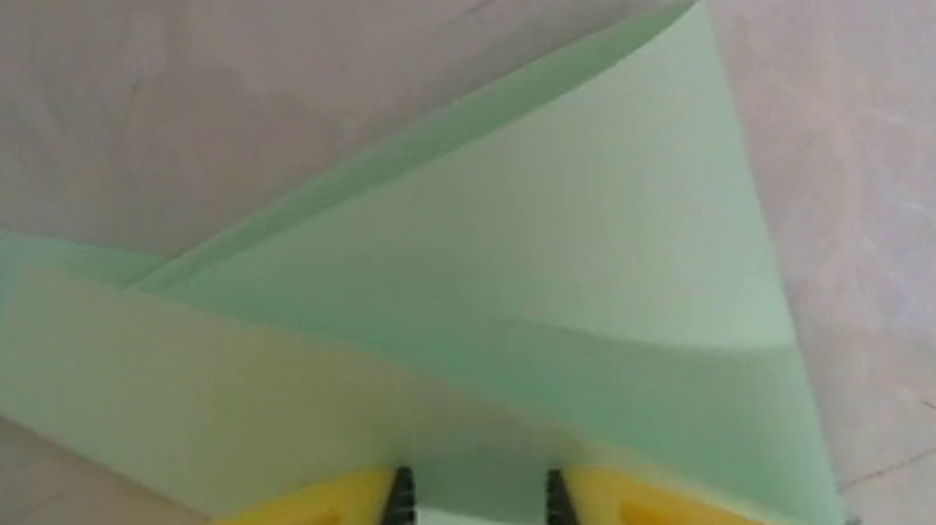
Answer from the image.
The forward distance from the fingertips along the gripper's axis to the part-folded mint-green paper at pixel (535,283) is 1.7 cm.
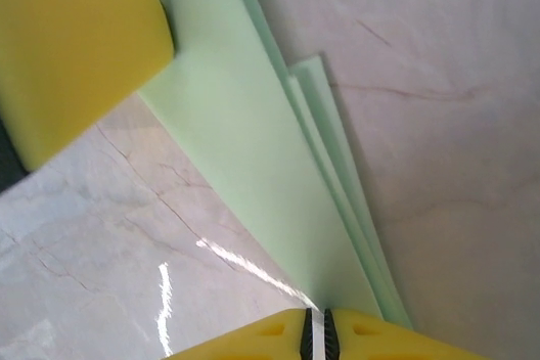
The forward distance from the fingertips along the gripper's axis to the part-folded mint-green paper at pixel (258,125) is 1.3 cm.
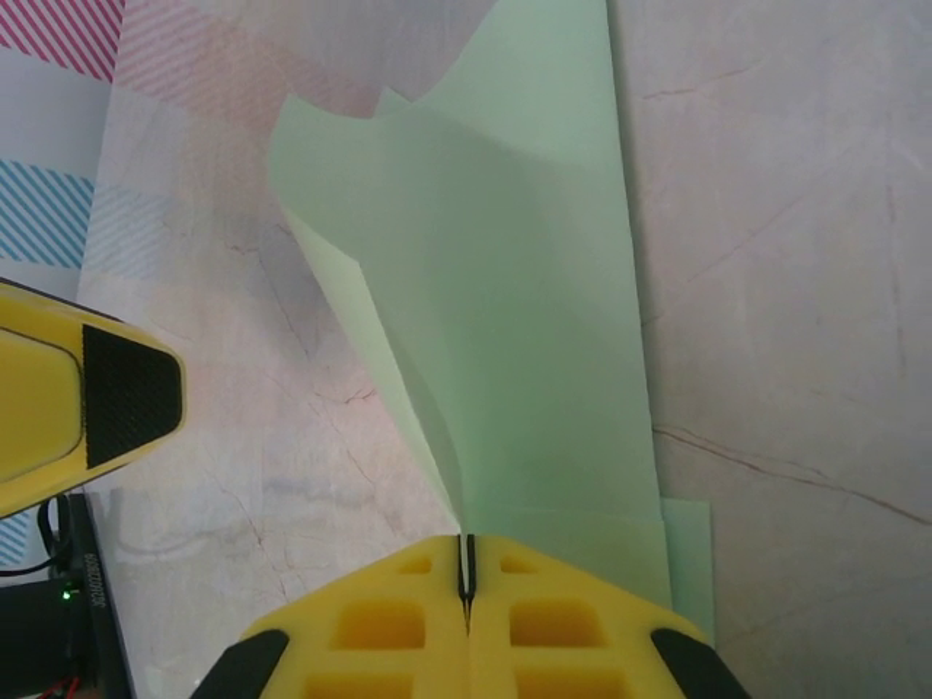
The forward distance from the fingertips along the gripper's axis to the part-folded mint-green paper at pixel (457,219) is 5.8 cm.
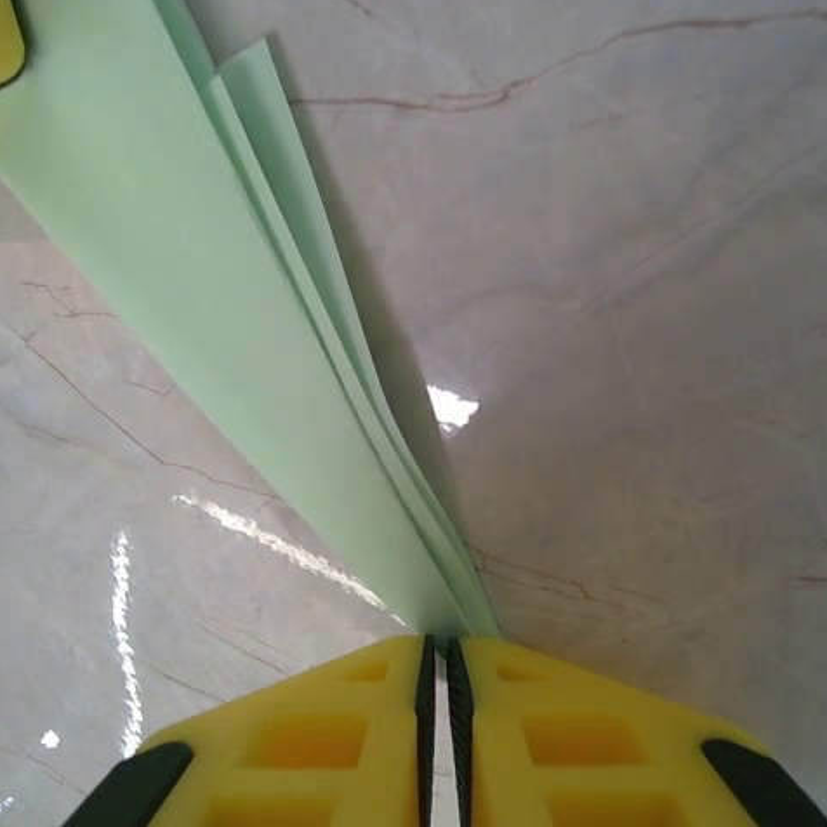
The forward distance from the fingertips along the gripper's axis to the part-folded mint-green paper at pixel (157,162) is 2.1 cm.
